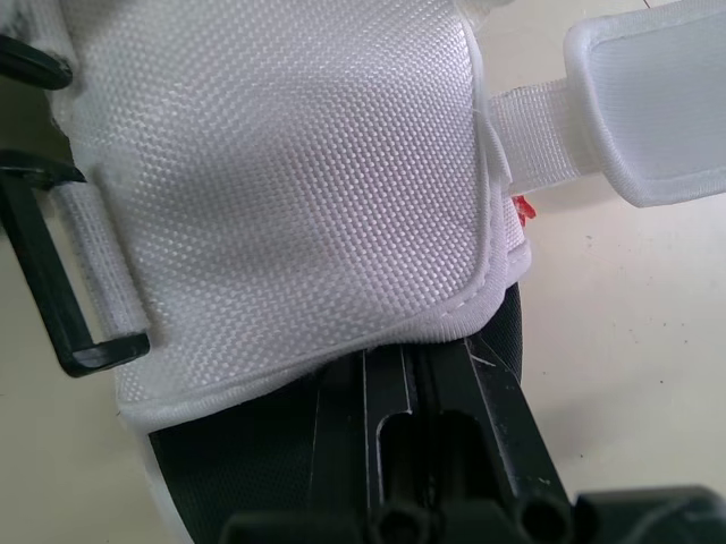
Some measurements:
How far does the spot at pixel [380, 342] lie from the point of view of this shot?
2.6in
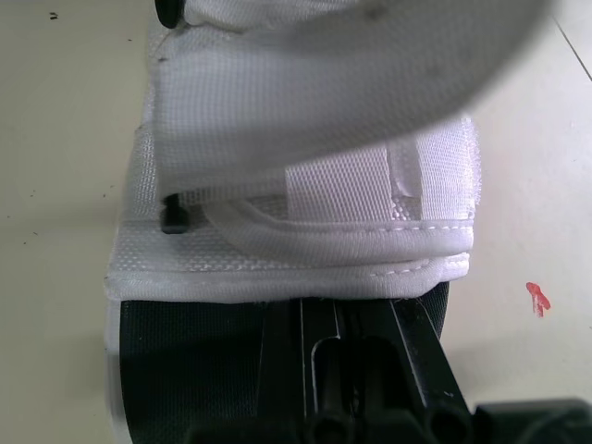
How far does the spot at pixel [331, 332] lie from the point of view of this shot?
2.5in
